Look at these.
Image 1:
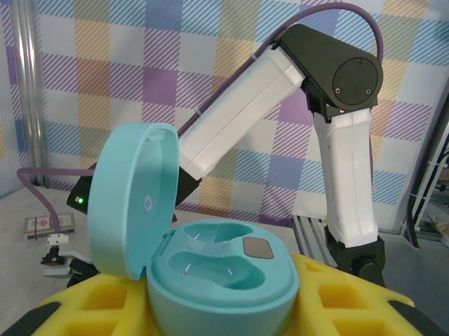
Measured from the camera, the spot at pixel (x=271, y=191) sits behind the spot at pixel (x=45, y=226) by 21 centimeters.
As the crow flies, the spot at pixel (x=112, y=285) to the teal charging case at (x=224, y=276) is 3 centimeters.
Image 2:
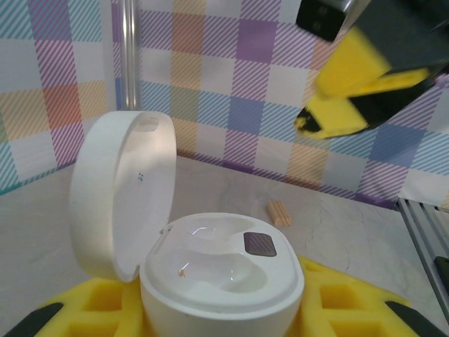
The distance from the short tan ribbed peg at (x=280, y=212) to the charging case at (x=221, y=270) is 46 centimeters.
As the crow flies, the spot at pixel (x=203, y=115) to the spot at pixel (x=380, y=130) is 43 centimeters.
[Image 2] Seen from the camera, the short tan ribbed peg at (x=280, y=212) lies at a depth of 51 centimeters.
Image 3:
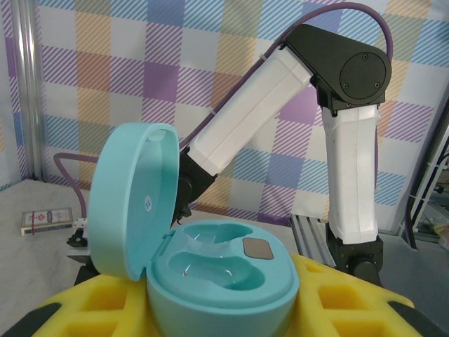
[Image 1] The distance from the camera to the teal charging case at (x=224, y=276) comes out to 7 centimeters.
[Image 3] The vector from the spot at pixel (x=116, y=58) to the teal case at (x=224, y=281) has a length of 73 centimeters.
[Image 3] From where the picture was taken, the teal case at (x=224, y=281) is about 7 centimeters away.
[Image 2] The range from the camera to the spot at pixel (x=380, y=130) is 61 centimeters.
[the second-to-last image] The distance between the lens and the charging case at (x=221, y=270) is 6 centimeters.
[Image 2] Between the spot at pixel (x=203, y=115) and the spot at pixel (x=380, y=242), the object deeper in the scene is the spot at pixel (x=203, y=115).
